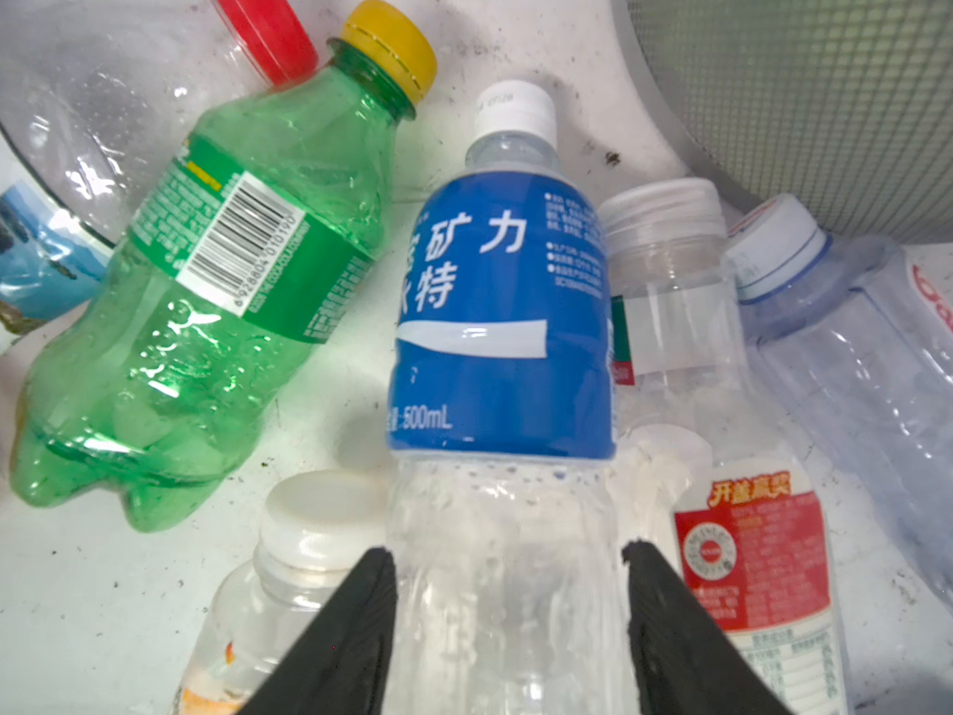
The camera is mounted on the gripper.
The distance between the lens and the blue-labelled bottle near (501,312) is 109 mm.
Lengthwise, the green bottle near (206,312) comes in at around 156 mm.
